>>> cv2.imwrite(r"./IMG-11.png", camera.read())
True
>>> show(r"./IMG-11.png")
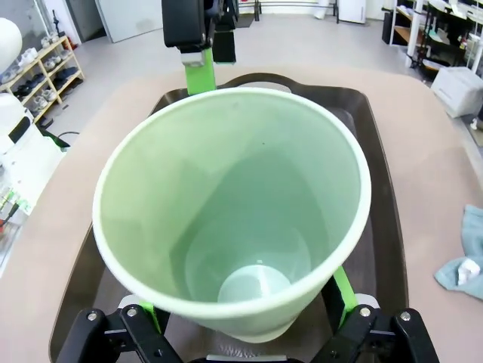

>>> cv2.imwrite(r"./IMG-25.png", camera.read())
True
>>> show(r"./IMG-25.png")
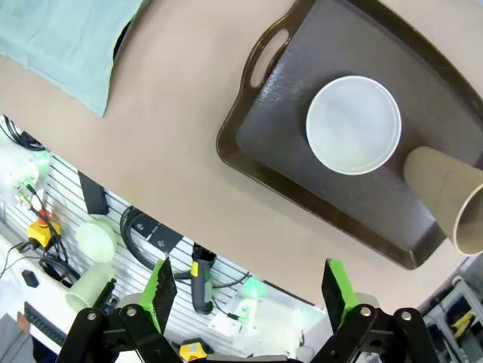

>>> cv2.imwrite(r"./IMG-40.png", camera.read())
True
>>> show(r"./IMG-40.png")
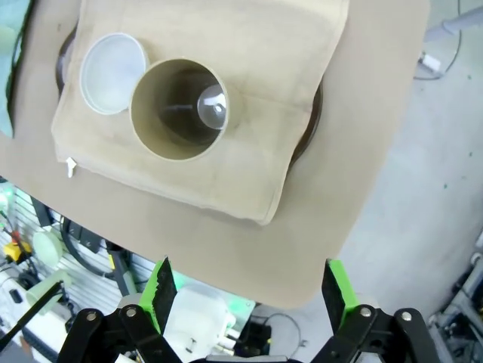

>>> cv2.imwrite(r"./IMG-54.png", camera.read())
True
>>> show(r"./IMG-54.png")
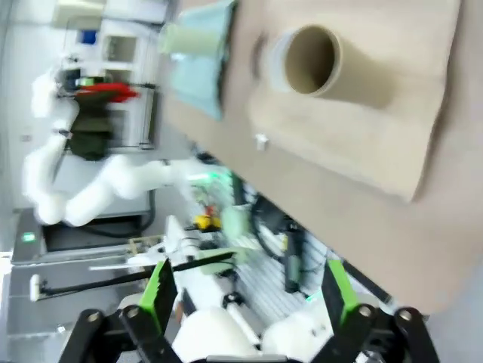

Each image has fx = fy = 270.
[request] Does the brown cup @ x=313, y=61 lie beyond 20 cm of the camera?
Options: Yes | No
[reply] Yes
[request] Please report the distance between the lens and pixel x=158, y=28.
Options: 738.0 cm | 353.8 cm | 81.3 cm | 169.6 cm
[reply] 353.8 cm
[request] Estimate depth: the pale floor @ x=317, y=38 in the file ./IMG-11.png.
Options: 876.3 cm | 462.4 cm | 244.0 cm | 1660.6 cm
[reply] 244.0 cm
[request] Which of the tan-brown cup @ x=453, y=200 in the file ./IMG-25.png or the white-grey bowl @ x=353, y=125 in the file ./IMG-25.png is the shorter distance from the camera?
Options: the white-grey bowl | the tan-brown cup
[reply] the tan-brown cup
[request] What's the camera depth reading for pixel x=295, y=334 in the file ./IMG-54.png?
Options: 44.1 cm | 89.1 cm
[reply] 44.1 cm
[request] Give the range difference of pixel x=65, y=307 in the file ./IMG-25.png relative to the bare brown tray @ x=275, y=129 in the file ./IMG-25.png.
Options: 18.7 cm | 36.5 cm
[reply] 36.5 cm
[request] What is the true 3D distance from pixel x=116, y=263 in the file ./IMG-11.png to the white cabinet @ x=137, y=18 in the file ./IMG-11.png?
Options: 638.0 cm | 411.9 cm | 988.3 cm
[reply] 411.9 cm
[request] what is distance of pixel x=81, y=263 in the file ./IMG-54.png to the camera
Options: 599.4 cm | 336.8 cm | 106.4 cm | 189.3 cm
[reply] 336.8 cm
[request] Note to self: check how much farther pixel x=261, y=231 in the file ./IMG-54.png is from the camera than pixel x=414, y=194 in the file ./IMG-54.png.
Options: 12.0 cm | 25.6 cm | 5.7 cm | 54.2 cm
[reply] 54.2 cm
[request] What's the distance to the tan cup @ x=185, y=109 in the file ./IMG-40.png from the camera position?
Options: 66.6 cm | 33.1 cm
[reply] 33.1 cm
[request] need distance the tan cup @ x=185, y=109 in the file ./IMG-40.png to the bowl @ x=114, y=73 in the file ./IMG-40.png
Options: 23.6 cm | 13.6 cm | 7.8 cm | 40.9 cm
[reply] 13.6 cm
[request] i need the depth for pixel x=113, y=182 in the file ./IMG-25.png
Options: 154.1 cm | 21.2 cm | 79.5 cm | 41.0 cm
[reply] 41.0 cm
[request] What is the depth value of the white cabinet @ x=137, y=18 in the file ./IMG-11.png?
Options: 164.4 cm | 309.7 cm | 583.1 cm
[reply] 309.7 cm
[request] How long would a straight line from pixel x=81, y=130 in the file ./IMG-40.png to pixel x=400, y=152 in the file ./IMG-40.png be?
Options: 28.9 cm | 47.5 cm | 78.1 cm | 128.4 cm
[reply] 128.4 cm
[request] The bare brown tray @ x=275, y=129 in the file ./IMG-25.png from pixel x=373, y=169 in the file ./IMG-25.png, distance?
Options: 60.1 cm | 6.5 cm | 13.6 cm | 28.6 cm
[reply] 13.6 cm
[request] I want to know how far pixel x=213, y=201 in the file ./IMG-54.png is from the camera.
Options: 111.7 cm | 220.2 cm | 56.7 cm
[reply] 111.7 cm
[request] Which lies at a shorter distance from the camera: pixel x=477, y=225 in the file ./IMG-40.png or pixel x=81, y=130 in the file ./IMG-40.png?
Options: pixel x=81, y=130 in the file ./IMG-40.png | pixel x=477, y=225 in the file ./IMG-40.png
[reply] pixel x=81, y=130 in the file ./IMG-40.png
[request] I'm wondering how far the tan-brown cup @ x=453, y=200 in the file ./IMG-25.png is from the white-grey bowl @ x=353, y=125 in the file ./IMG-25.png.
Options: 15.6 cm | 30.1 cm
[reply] 15.6 cm
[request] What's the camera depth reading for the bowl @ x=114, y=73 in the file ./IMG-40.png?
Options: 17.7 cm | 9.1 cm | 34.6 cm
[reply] 34.6 cm
